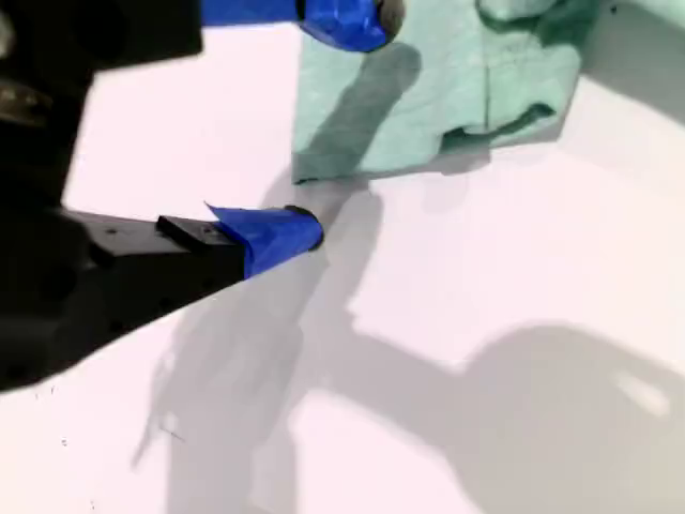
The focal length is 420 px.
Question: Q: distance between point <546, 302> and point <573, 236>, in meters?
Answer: 0.012 m.

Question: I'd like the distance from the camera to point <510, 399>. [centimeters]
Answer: 7.2 cm.

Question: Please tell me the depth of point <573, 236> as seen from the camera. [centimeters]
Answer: 6.9 cm.

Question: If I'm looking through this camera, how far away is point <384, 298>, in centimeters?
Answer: 9.0 cm.

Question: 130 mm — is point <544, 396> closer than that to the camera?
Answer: Yes.

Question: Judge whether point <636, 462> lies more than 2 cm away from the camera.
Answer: Yes.

